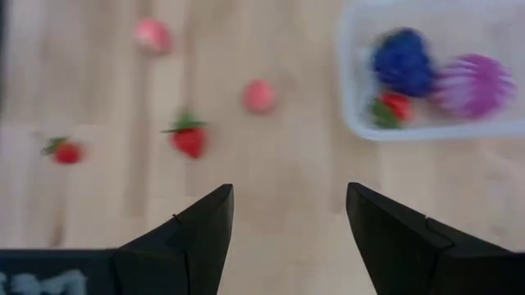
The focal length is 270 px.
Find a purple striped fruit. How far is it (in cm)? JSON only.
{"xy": [474, 83], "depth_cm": 21.6}
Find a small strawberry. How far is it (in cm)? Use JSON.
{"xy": [189, 132], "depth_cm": 25.1}
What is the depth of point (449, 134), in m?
0.20
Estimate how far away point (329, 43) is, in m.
0.27
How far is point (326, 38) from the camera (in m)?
0.27
